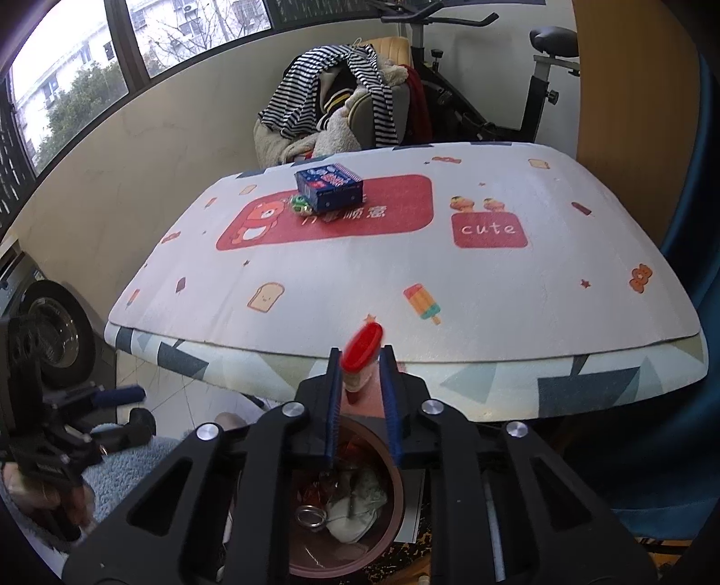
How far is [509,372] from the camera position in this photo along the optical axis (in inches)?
7.75

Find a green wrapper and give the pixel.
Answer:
[299,205]

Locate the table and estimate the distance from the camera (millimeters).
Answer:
(495, 293), 250 millimeters

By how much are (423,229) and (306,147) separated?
0.717 metres

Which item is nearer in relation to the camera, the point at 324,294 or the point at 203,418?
the point at 324,294

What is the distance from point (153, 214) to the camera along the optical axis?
3.170ft

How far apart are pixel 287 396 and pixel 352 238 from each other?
216 mm

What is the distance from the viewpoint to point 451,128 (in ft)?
3.344

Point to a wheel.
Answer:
(50, 324)

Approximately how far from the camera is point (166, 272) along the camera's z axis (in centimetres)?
44.7

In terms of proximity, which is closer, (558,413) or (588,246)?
(558,413)

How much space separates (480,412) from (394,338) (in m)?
0.101

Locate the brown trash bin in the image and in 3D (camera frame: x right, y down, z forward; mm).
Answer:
(396, 486), at (45, 244, 276)

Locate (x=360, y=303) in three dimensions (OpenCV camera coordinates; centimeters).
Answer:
(0.0, 1.5, 28.4)

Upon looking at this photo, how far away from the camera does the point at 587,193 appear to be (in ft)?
1.074

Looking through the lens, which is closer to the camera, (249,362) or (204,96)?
(249,362)

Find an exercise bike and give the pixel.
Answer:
(534, 107)

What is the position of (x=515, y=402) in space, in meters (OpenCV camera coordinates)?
(0.123, 0.090, 0.182)

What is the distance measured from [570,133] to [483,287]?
1094 mm

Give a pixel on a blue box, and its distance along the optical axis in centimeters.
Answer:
[331, 187], 38.5 centimeters

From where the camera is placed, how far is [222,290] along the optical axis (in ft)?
1.172

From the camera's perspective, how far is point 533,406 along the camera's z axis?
0.175m

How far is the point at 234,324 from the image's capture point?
306 mm
